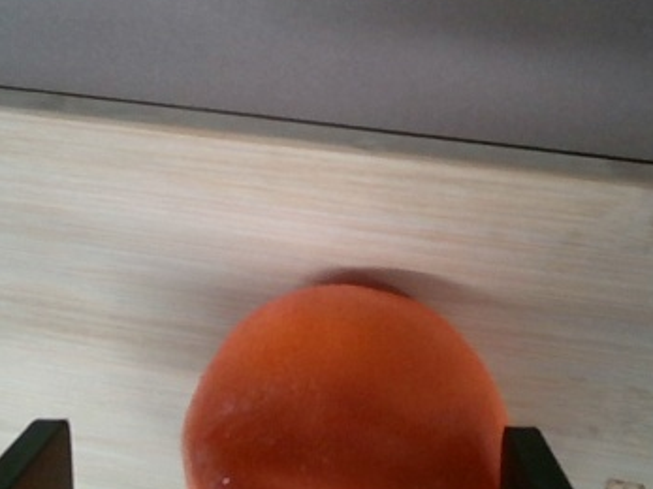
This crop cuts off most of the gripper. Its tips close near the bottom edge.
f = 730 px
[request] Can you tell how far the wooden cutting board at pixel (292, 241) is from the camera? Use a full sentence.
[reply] Along the camera's viewing axis, the wooden cutting board at pixel (292, 241) is 18.3 cm out.
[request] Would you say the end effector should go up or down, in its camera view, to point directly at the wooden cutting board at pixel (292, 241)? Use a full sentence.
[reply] To be aimed dead at the wooden cutting board at pixel (292, 241), I should move in my camera view up.
